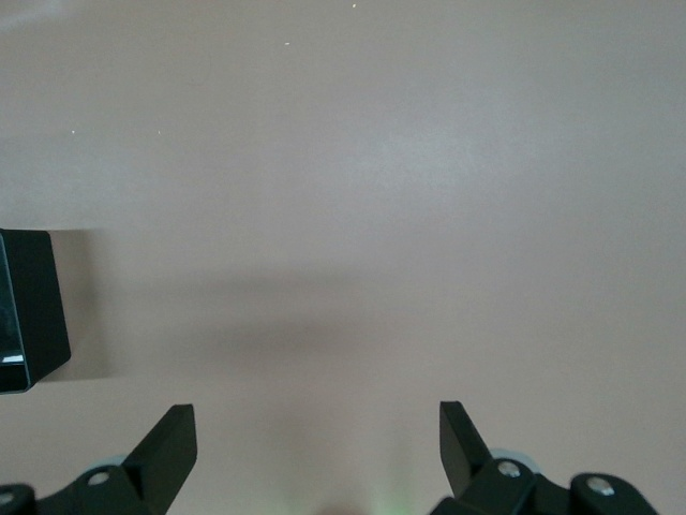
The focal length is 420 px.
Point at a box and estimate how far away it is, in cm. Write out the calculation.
Location: (28, 311)
Edge pixels: (35, 231), (35, 383)
Apparent span = 383 − 231 = 152 px
True span ≈ 22.8 cm
Distance from the camera = focal length × true span ÷ apparent span = 420 × 22.8 ÷ 152 = 63.0 cm
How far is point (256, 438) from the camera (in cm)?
70.8
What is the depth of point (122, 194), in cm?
66.3
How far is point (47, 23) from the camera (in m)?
0.63
